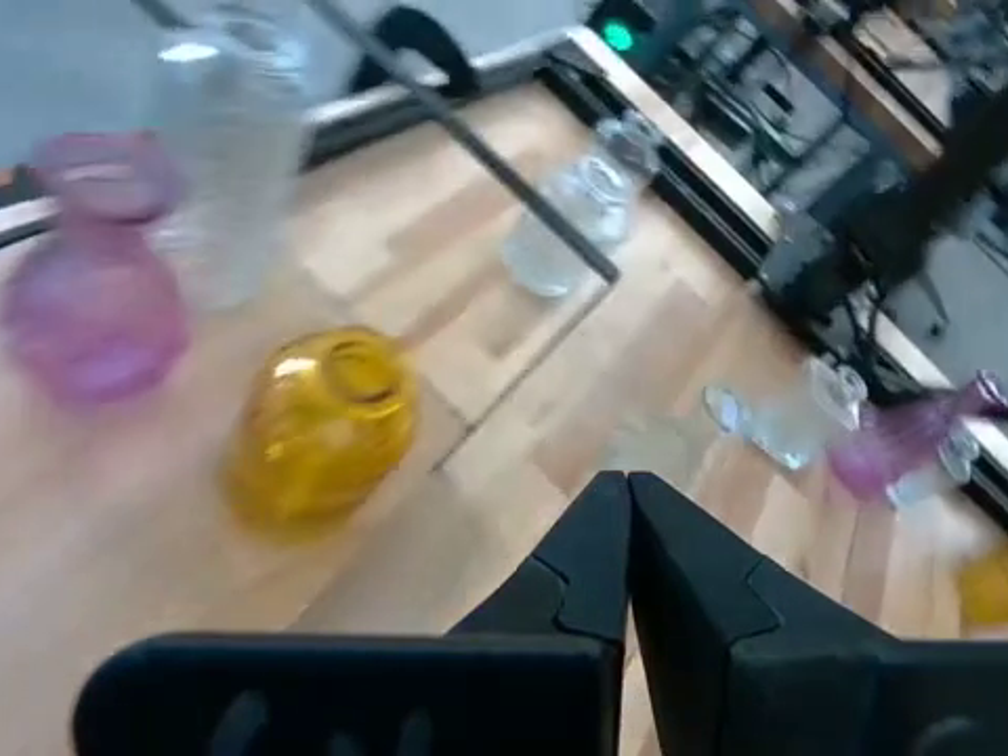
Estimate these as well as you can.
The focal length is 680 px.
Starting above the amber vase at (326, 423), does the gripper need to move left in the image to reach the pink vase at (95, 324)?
Yes
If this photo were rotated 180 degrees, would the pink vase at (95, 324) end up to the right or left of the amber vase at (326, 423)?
Right
